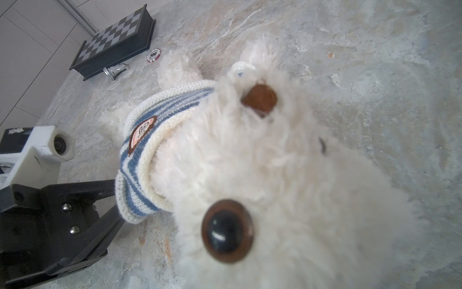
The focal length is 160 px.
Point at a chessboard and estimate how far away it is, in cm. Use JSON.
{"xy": [124, 39], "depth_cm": 39.8}
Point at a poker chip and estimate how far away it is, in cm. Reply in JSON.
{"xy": [154, 53], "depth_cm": 38.8}
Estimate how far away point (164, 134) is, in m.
0.110
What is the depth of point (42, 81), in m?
0.552
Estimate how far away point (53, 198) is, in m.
0.141
